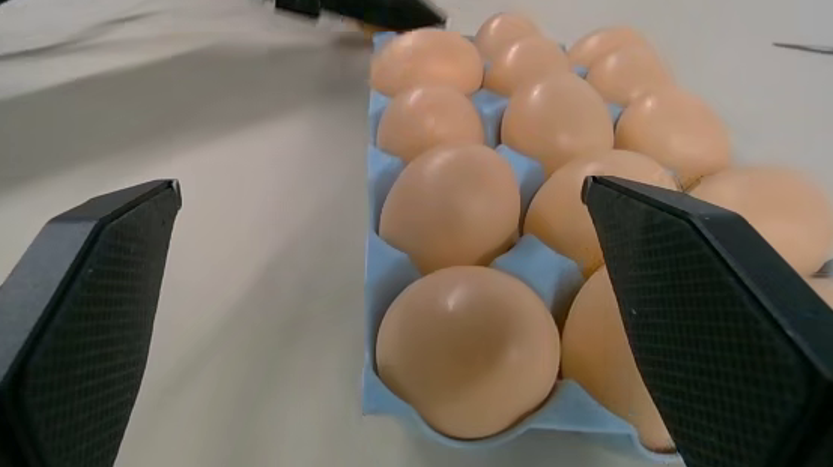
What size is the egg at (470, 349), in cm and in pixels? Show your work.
Real size ≈ 3.8 cm
Edges: (408, 287), (532, 410)
Apparent size = √((532 − 408)² + (410 − 287)²) = 175 px
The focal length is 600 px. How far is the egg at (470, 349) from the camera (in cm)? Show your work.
Distance from the camera = focal length × real size ÷ apparent size = 600 × 3.8 ÷ 175 = 13.0 cm
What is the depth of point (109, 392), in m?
0.072
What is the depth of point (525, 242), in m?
0.169
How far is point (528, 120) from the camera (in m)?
0.210
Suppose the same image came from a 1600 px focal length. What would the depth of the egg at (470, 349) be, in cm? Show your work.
Distance from the camera = focal length × real size ÷ apparent size = 1600 × 3.8 ÷ 175 = 34.7 cm
